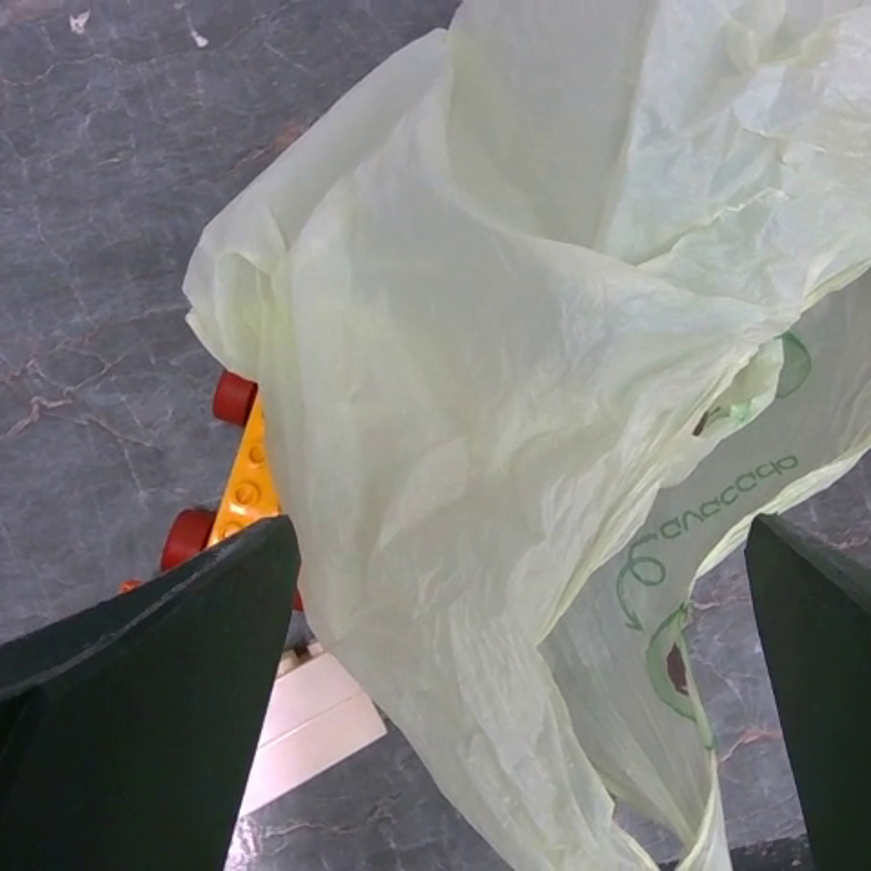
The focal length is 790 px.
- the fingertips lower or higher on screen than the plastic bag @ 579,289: lower
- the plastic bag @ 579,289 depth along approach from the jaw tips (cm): 9
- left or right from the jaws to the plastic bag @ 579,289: right
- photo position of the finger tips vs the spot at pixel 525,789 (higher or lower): higher
